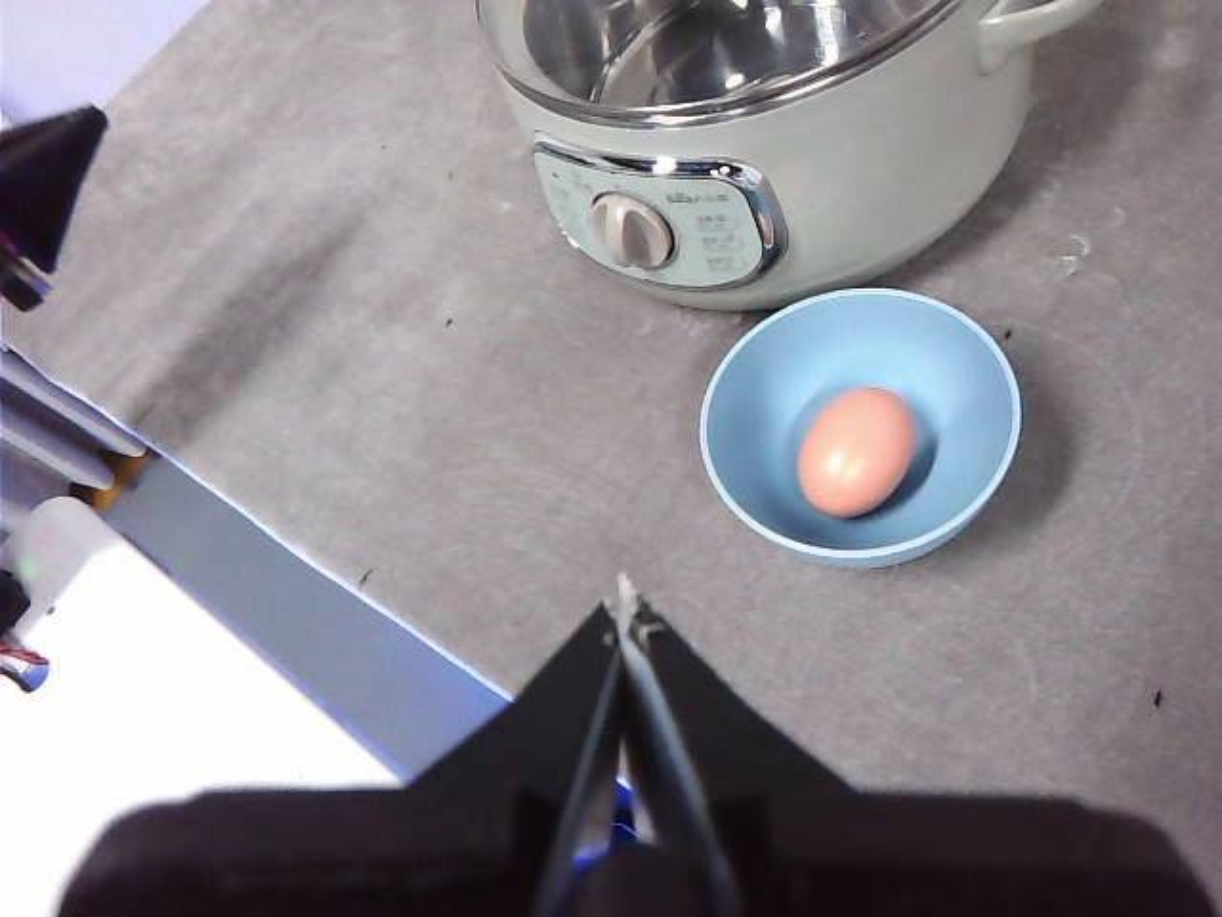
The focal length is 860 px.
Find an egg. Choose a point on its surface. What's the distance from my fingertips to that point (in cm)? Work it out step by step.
Where the fingertips would meet: pixel (625, 622), depth ~ 13.4 cm
Egg: pixel (854, 457), depth ~ 34.4 cm
Forward = object depth - fingertip depth = 34.4 - 13.4 = 21.0 cm
Right of the fingertips ~ 9.1 cm
Down from the fingertips ~ -2.5 cm
Distance = sqrt(forward**2 + right**2 + down**2) = sqrt(21.0**2 + 9.1**2 + (-2.5)**2) = 23.0 cm
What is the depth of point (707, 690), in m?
0.100
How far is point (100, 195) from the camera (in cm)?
68.4
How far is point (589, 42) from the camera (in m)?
0.432
